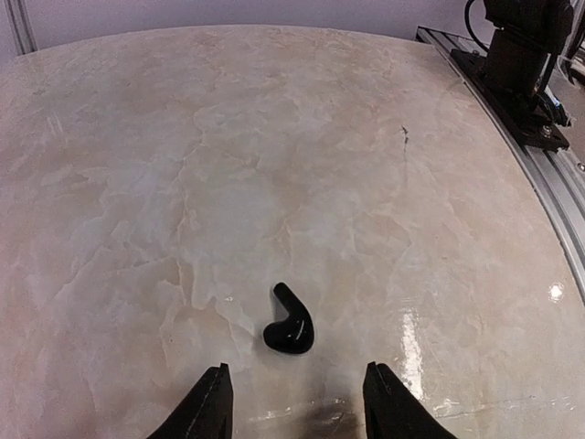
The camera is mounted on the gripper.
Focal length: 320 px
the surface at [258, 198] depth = 16.8 cm
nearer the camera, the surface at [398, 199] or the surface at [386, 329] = the surface at [386, 329]
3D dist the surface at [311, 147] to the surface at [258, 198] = 5.4 cm
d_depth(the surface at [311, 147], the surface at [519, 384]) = 9.4 cm
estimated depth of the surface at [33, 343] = 10.6 cm
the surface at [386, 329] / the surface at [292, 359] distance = 4.0 cm
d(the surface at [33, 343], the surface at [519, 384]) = 21.8 cm
